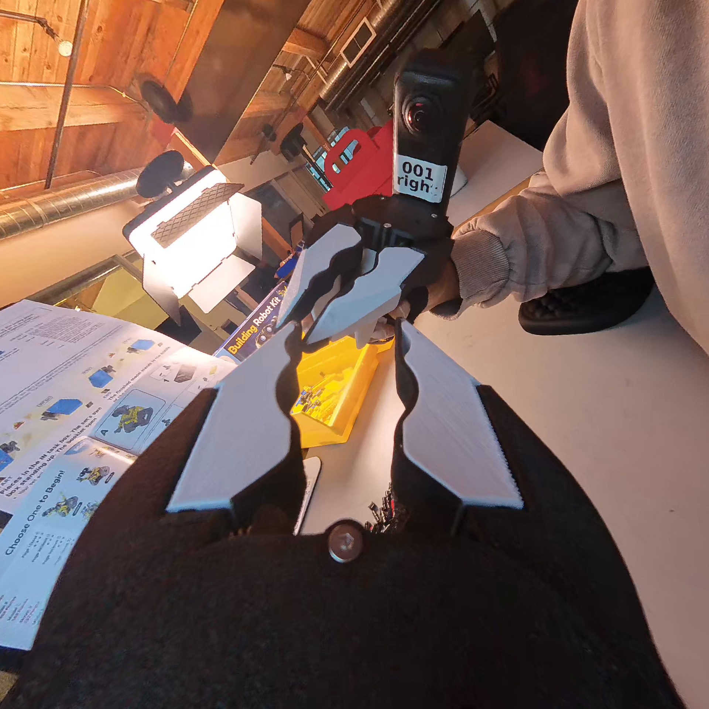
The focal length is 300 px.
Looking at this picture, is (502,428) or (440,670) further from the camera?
(502,428)

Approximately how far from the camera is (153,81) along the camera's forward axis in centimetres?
321.4

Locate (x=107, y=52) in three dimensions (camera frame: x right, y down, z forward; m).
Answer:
(-2.449, -2.992, 2.952)

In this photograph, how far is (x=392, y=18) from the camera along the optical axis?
192.11 inches

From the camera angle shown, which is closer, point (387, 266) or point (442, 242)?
point (387, 266)

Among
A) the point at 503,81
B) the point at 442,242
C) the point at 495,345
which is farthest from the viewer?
the point at 503,81

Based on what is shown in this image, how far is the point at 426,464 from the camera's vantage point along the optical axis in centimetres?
7.0

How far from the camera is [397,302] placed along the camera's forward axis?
17.7cm

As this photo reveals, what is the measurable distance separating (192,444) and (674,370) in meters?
0.348

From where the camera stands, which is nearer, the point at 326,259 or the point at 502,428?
the point at 502,428

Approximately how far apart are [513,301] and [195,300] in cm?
70.0

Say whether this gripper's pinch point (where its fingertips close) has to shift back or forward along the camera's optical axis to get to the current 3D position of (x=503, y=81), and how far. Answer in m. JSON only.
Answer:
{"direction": "forward", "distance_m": 0.931}

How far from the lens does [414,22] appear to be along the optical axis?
485.2 cm

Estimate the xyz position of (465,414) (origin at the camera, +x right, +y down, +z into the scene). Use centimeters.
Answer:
(3.1, 1.7, 8.4)

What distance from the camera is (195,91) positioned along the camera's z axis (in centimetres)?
346.2

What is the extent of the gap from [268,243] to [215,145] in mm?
1304

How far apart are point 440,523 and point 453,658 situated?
0.023 m

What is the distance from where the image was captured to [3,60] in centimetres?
237.1

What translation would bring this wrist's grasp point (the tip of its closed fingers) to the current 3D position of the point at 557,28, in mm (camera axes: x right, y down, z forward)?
(564, -890, 672)

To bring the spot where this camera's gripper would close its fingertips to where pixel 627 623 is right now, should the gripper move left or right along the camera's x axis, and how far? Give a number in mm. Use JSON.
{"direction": "right", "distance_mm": 43}

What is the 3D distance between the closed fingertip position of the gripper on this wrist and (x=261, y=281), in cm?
80.0

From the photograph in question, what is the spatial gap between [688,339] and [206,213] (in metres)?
0.623

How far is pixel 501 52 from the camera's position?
3.405 ft

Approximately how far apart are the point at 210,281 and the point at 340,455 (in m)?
0.568

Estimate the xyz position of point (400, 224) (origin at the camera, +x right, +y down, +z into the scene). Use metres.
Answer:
(0.032, -0.090, 0.206)

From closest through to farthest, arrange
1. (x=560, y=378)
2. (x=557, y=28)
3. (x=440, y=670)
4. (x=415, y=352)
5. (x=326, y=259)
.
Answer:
(x=440, y=670), (x=415, y=352), (x=326, y=259), (x=560, y=378), (x=557, y=28)

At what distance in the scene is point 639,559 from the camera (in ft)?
0.616
